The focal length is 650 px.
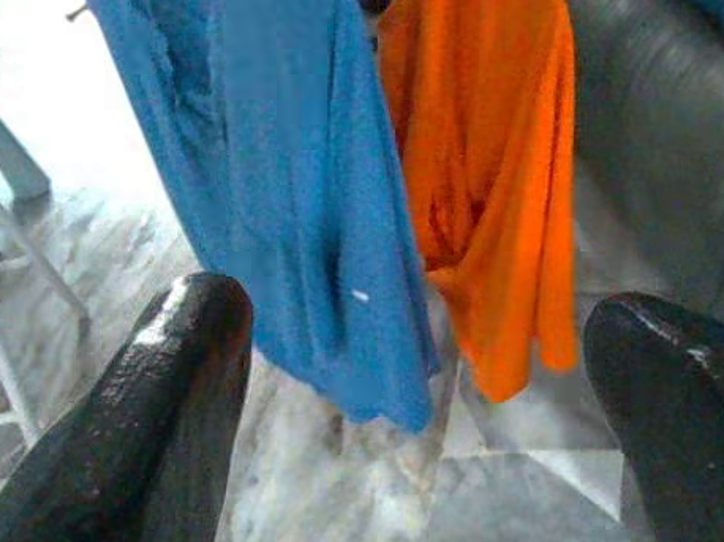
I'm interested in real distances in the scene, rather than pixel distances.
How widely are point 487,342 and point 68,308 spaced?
808mm

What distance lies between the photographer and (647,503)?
0.276 ft

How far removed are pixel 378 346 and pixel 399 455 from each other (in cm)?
41.1

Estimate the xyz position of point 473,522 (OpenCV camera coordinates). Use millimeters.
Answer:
(147, 331, 832)

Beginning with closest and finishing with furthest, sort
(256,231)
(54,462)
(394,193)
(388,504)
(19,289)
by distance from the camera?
(54,462) → (394,193) → (256,231) → (388,504) → (19,289)

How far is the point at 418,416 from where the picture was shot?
0.60 meters

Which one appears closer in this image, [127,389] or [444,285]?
[127,389]

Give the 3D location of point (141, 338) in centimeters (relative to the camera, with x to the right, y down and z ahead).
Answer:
(-2.7, 0.8, 7.9)

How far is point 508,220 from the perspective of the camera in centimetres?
54.1

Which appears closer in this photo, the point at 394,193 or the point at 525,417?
the point at 394,193

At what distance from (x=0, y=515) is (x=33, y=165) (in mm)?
1439

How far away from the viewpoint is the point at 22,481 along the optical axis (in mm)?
62

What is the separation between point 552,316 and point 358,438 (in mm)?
459

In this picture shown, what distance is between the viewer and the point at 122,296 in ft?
3.75

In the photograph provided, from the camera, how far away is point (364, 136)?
0.41 meters

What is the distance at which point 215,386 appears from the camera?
8.0cm

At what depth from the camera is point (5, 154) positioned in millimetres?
1266

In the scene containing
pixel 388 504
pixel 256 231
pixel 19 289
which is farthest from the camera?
pixel 19 289

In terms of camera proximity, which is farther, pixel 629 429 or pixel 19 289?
pixel 19 289

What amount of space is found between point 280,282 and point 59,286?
618 millimetres

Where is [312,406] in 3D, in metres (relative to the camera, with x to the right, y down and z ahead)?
(-0.074, 0.207, 0.970)

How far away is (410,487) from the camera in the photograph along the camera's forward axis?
87.1cm

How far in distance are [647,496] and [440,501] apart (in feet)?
2.70
